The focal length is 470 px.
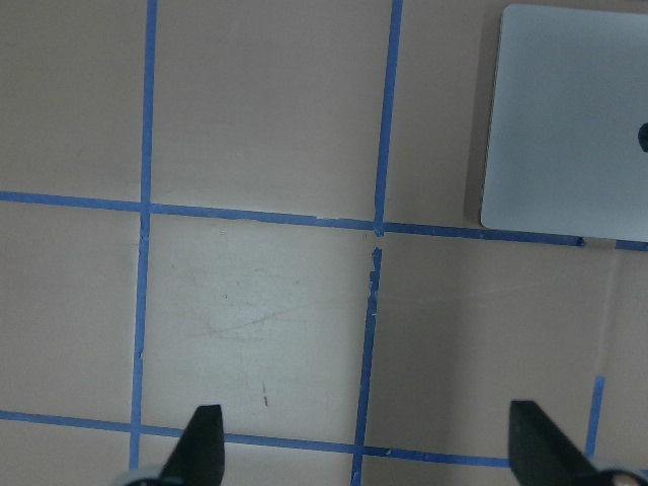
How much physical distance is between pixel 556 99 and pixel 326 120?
222mm

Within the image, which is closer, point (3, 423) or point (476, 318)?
point (476, 318)

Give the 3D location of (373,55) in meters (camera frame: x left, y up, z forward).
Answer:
(-0.046, 0.186, 0.461)

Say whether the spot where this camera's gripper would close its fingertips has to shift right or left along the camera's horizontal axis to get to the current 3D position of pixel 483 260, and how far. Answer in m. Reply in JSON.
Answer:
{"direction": "right", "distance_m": 0.147}

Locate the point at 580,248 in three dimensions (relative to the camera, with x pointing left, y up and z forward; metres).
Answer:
(-0.255, -0.004, 0.471)

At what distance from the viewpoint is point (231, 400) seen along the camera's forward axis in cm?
50.2

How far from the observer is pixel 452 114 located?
1.520 feet

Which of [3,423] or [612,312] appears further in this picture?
[3,423]

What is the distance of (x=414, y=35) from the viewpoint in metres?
0.46

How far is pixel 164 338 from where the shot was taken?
0.50 meters

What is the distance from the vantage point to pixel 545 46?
44.6 cm

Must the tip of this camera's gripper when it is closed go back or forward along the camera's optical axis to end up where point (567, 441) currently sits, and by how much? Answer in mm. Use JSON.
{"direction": "back", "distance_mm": 41}

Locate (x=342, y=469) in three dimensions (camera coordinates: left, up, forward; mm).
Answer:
(-17, -241, 504)

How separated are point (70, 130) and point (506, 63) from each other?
1.441 ft

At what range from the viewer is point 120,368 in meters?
0.50

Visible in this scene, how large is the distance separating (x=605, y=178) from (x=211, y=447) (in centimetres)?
46.0

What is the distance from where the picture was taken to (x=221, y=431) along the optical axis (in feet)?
0.47

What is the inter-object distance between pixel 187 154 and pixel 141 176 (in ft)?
0.18

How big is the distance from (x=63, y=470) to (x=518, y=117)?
1.994ft

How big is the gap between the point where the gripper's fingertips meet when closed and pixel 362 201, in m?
0.33

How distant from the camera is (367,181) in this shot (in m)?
0.47

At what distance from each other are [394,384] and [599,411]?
0.704 feet

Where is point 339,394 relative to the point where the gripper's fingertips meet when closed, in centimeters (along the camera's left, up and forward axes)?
(-0.1, -10.1, 33.6)

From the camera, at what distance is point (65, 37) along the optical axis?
470 millimetres
